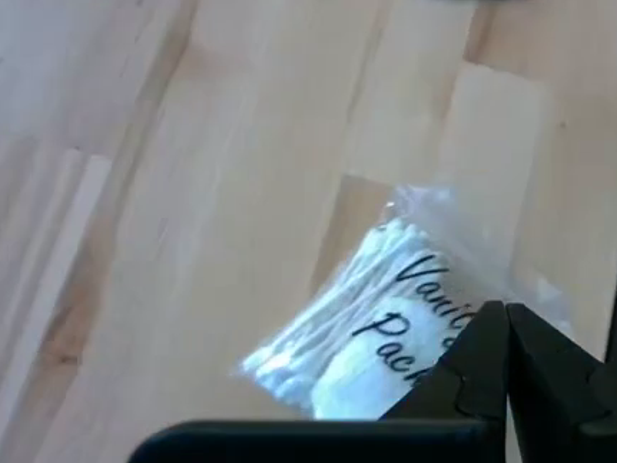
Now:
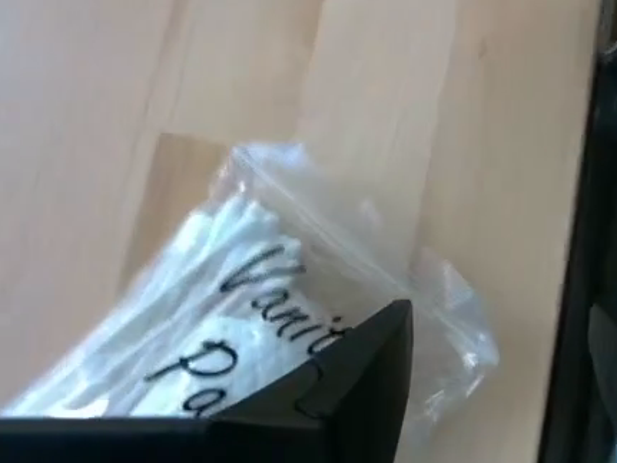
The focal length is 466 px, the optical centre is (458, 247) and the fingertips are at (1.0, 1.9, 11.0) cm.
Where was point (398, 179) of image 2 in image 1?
[504, 213]
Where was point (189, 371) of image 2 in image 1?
[378, 331]
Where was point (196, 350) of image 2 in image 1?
[382, 317]
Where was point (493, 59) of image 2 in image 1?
[569, 131]
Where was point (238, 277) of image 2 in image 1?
[405, 272]
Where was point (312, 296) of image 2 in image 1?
[453, 288]
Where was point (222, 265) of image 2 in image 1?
[392, 265]
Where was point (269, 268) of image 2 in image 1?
[426, 268]
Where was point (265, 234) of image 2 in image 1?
[421, 246]
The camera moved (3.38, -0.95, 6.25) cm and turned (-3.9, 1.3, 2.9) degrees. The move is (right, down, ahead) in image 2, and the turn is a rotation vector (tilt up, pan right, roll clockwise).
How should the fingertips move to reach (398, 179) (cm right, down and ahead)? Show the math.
Match in image 1: (504, 213)
Lens distortion: small
Without the rotation = (504, 213) rotated by (3.9, -1.3, -2.9) degrees = (491, 179)
Disparity in x = 491 − 398 = 93 px
Pixels from centre = 491 − 458 = 33 px
Depth = (focal length × move right − pixels from centre × move ahead) / disparity = (466 × 3.38 − 33 × 6.25) / 93 = (1575.08 − 206.25) / 93 = 1368.83 / 93 = 14.7 cm
Right of the camera = (x − centre x) × depth / focal length = (398 − 458) × 14.7 / 466 = -1.9 cm
Down from the camera = (y − centre y) × depth / focal length = (179 − 247) × 14.7 / 466 = -2.1 cm
From the fingertips = (right, down, depth) − fingertips = (-1.9, -2.1, 14.7) − (1.0, 1.9, 11.0) = (-2.9, -4.0, 3.7) cm
Is that point where the fingertips would close? no
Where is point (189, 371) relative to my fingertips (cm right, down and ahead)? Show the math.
Match in image 1: (378, 331)
Lens distortion: small
Without the rotation = (378, 331) rotated by (3.9, -1.3, -2.9) degrees = (371, 303)
Disparity in x = 371 − 189 = 182 px
Pixels from centre = 371 − 458 = -87 px
Depth = (focal length × move right − pixels from centre × move ahead) / disparity = (466 × 3.38 − (-87) × 6.25) / 182 = (1575.08 − (-543.75)) / 182 = 2118.83 / 182 = 11.6 cm
Right of the camera = (x − centre x) × depth / focal length = (189 − 458) × 11.6 / 466 = -6.7 cm
Down from the camera = (y − centre y) × depth / focal length = (371 − 247) × 11.6 / 466 = 3.1 cm
From the fingertips = (right, down, depth) − fingertips = (-6.7, 3.1, 11.6) − (1.0, 1.9, 11.0) = (-7.7, 1.2, 0.6) cm
Is that point where the fingertips would close? no
